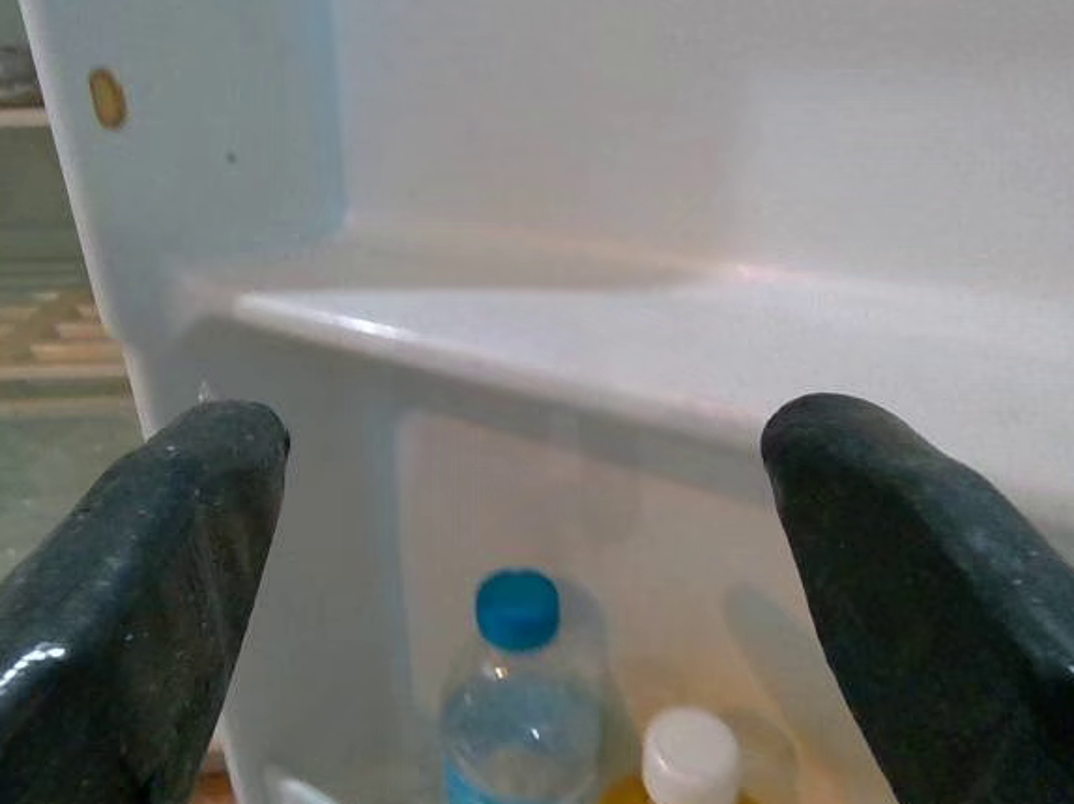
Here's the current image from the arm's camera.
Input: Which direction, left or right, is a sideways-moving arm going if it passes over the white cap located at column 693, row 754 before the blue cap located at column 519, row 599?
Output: left
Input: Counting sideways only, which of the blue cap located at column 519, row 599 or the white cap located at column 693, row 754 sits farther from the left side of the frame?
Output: the white cap
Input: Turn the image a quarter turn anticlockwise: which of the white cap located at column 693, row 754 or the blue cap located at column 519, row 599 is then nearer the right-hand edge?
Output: the white cap
